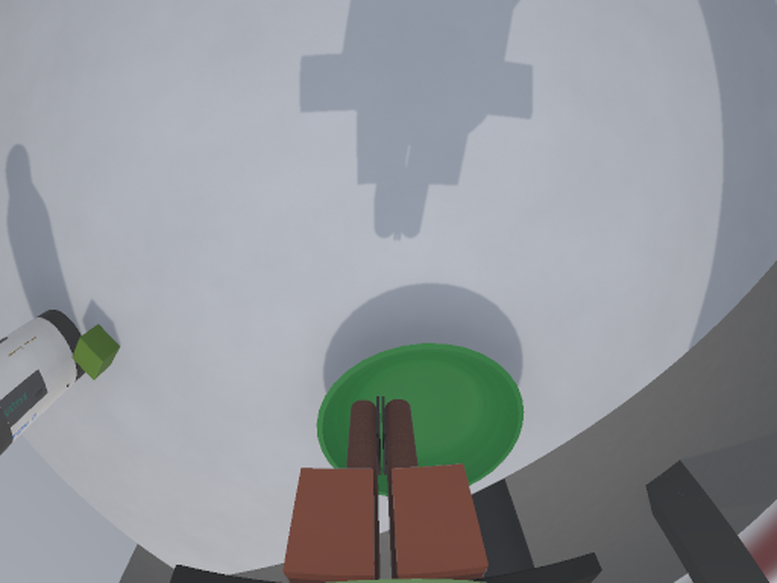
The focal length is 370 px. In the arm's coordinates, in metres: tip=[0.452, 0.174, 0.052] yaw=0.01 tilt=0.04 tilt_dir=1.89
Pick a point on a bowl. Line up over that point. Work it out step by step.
Bowl: at (442, 401)
Going straight down, the gripper lands at: (380, 356)
Offset right in the picture ≈ 0.035 m
Offset up in the picture ≈ -0.043 m
Picture right, in the arm's axes = (cos(yaw), sin(yaw)) = (cos(0.01), sin(0.01)) = (1.000, 0.010)
Picture up, in the arm's axes = (-sin(yaw), cos(yaw)) = (-0.010, 1.000)
Move = offset right × picture right + offset up × picture up = 0.035 × (1.000, 0.010) + (-0.043) × (-0.010, 1.000) = (0.035, -0.043) m
New position = tip + move = (0.452, 0.174) + (0.035, -0.043) = (0.487, 0.131) m
Distance to move = √(0.035² + (-0.043)²) = 0.055 m
Lined up before moving (within 0.02 m)? 0.055 ≥ 0.02, so no
